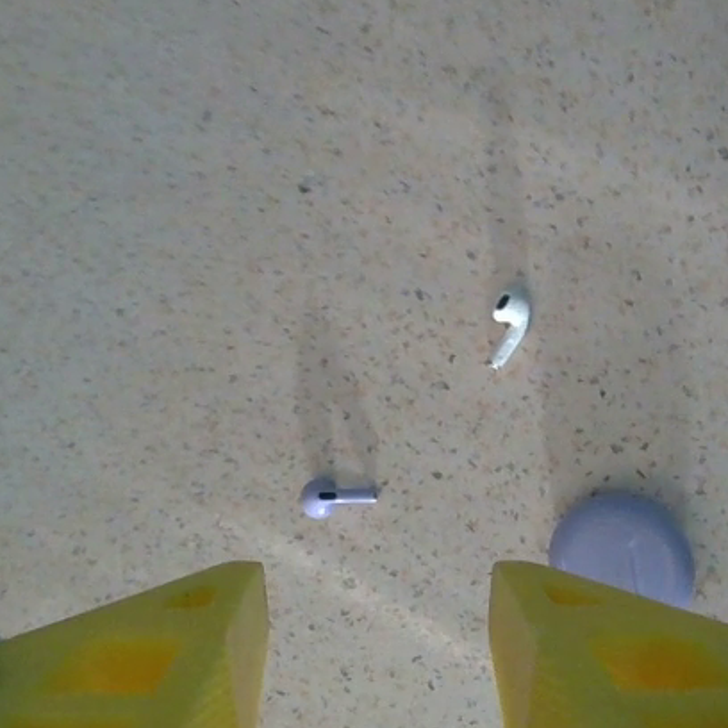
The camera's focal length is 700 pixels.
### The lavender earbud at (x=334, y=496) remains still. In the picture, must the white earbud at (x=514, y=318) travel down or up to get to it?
Down

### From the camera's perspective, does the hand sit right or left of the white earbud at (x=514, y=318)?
Left

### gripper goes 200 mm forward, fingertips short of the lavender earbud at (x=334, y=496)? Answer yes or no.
No

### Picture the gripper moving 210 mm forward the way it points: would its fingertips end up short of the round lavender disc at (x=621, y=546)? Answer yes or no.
No

